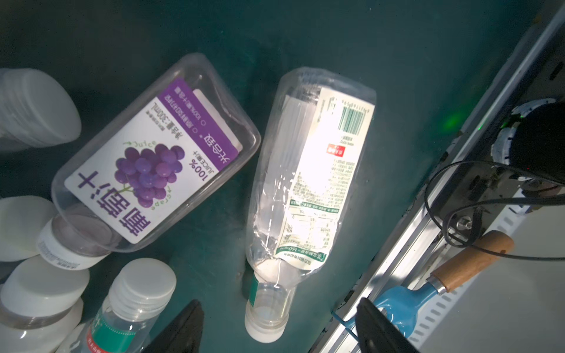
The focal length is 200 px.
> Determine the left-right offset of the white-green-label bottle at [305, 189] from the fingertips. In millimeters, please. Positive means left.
-19
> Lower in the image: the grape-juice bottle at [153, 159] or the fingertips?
the fingertips
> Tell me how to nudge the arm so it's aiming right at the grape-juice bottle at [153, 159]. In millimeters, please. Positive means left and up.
76, 50
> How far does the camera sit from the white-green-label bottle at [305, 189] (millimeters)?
129
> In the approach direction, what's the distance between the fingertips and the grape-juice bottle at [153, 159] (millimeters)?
56
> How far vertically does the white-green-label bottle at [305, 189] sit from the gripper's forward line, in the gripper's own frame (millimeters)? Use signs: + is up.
31
